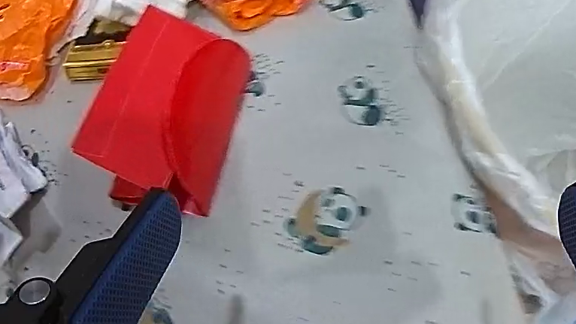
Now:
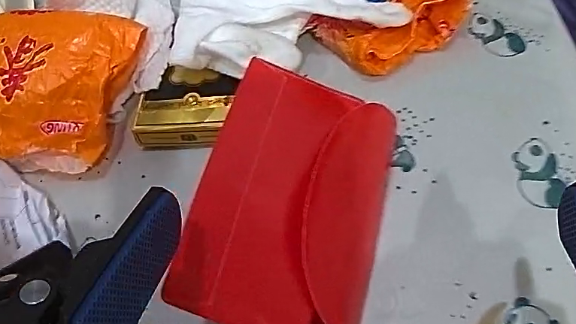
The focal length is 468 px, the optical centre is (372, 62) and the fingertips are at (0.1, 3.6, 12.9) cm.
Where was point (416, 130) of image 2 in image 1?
[268, 68]
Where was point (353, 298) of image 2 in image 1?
[208, 181]
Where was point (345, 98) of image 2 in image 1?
[207, 35]
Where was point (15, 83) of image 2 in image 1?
out of view
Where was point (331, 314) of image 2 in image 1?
[191, 190]
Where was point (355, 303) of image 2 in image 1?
[209, 184]
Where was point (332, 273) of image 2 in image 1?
[193, 162]
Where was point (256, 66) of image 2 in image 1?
[148, 10]
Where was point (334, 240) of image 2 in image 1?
[196, 140]
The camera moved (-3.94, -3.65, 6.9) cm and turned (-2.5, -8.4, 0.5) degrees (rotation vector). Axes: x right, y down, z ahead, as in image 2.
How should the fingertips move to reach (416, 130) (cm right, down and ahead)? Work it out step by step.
In image 1: (268, 68)
Lens distortion: small
With the camera's turn undone = (268, 68) rotated by (2.5, 8.4, -0.5) degrees = (338, 48)
Parallax in y = 48 - 130 = -82 px
Pixels from centre = 48 - 62 = -14 px
Depth = (focal length * move down - pixels from centre * move ahead) / parallax = (468 * (-3.65) - (-14) * 6.9) / (-82) = (-1708.2 - (-96.6)) / (-82) = -1611.6 / (-82) = 19.7 cm
Right of the camera = (x - centre x) * depth / focal length = (416 - 372) * 19.7 / 468 = 1.9 cm
Down from the camera = (y - centre y) * depth / focal length = (130 - 62) * 19.7 / 468 = 2.9 cm
Offset = (right, down, depth) - fingertips = (1.9, 2.9, 19.7) - (0.1, 3.6, 12.9) = (1.8, -0.7, 6.8) cm
Is that point where the fingertips would close? no
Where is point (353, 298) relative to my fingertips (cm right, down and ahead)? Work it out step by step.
In image 1: (208, 181)
Lens distortion: too large to triangulate
Depth ≈ 14.3 cm
Right of the camera ≈ -0.6 cm
Down from the camera ≈ 8.0 cm
Offset = (right, down, depth) - fingertips = (-0.6, 8.0, 14.3) - (0.1, 3.6, 12.9) = (-0.7, 4.4, 1.4) cm
Is that point where the fingertips would close? no
